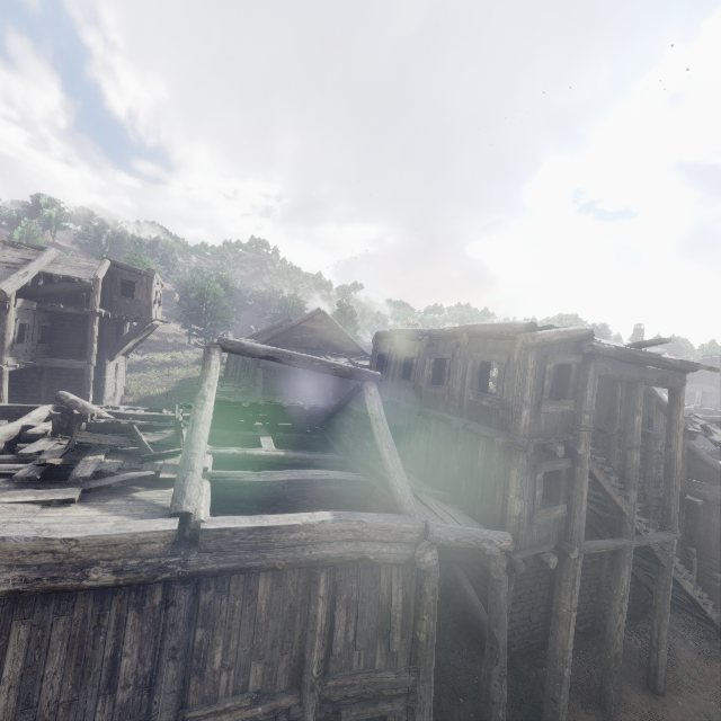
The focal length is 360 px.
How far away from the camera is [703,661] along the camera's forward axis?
13.1 m

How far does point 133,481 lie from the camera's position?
23.8 feet

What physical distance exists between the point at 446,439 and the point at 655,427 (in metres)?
10.0

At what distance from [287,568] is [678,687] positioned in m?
14.8

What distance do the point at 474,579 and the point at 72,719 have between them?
11.2m

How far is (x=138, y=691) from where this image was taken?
18.5ft

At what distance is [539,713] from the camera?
10055mm

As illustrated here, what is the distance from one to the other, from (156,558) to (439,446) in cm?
839

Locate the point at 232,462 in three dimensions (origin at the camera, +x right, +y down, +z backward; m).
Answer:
(-3.65, 2.91, -10.29)

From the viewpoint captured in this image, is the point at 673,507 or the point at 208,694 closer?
the point at 208,694

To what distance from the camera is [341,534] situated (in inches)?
271

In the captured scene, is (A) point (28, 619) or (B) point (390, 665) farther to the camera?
(B) point (390, 665)

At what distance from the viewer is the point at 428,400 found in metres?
12.7

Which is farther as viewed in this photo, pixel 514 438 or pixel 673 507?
pixel 673 507

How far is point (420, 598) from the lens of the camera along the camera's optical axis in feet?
24.4

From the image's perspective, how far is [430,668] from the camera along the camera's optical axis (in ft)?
24.5

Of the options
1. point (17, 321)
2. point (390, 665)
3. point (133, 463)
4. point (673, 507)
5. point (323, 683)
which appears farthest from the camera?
point (17, 321)

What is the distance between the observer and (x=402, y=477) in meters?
8.58

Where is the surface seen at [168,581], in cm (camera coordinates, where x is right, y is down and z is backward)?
(-311, 358, -583)

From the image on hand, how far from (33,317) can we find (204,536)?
60.6ft

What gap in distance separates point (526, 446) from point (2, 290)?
20282 mm

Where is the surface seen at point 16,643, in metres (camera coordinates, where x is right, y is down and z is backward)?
(-4.89, 4.03, -5.12)

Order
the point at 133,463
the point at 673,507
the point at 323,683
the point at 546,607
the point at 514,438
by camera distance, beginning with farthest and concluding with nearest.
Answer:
the point at 546,607, the point at 673,507, the point at 514,438, the point at 133,463, the point at 323,683
